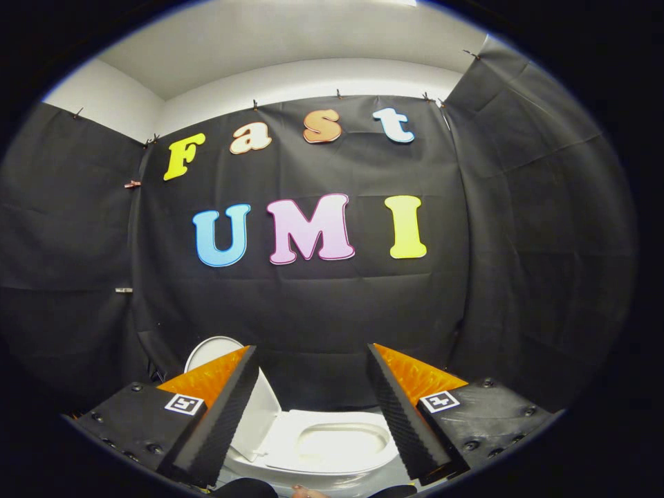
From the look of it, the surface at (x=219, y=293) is 97.5cm from the camera.
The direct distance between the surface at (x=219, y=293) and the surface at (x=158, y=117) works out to 205.5cm.
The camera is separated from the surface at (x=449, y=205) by 97.4cm.
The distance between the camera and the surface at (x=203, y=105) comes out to 124.3cm.
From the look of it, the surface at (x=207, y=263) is 99.6cm from the camera.
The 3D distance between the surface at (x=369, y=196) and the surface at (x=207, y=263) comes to 85.9cm.
